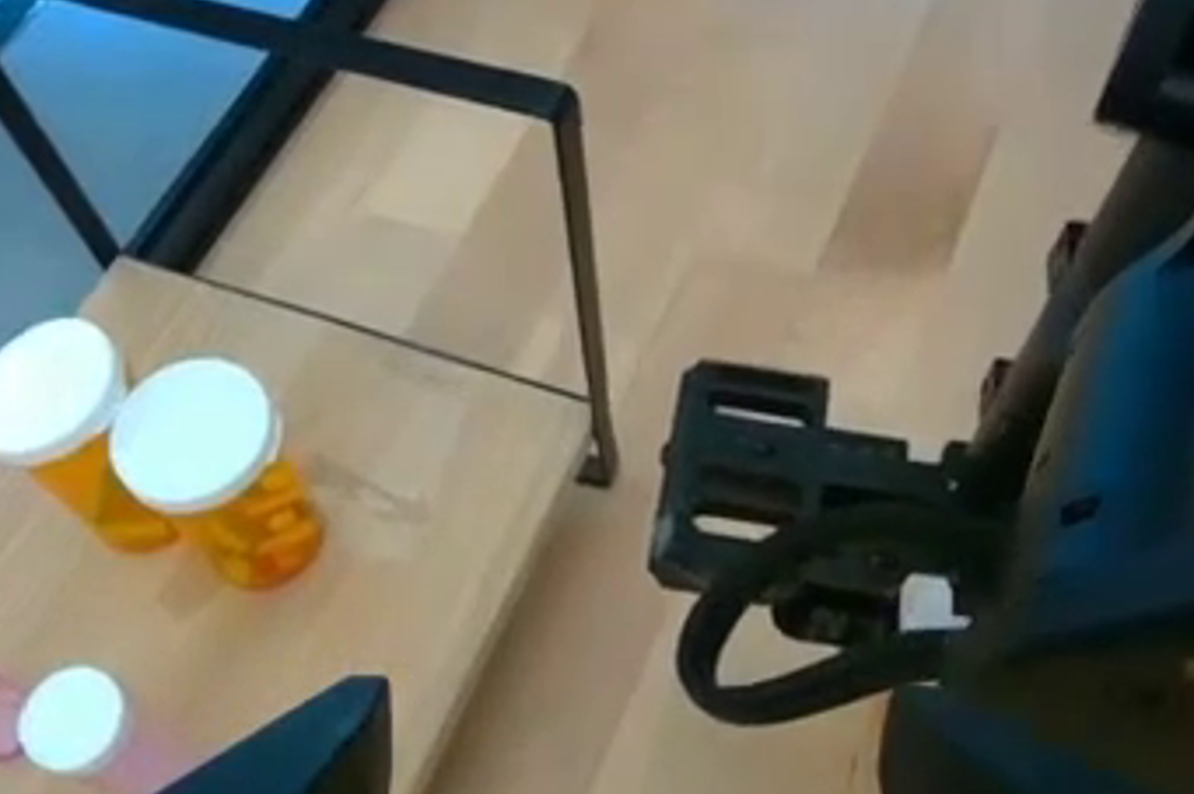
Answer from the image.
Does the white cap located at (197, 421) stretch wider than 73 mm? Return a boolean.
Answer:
False
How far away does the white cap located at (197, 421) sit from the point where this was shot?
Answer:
Roughly 0.308 m.
